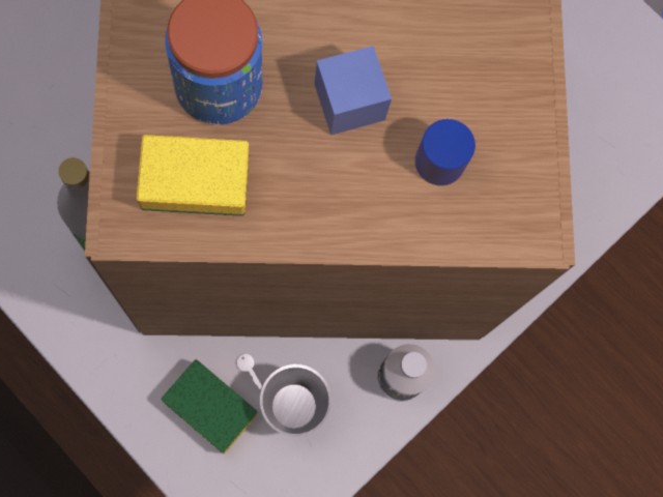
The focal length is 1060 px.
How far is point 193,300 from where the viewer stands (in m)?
1.155

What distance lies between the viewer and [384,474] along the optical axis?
227.9cm

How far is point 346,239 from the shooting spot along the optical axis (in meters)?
0.988

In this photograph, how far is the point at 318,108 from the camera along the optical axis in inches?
40.07

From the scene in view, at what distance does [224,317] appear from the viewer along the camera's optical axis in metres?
1.253

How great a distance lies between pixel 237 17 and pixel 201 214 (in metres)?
0.190

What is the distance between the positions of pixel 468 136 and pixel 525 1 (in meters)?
0.185

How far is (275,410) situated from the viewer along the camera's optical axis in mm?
1367

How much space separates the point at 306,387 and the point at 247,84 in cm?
54.6

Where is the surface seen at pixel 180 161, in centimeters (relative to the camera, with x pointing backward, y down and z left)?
(-96.1, -8.0, 13.7)

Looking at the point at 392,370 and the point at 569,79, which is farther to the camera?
the point at 569,79

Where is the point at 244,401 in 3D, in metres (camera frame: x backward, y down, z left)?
(-1.333, 0.193, 0.109)

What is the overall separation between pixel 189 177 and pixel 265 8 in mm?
201

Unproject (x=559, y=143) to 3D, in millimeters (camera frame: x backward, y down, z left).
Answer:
(-1024, -101, -220)

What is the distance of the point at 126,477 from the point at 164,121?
140.8 centimetres

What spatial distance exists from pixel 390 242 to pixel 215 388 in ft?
1.439

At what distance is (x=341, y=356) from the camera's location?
1393 mm

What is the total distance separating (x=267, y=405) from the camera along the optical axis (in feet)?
4.363

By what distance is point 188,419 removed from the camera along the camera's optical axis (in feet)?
4.340
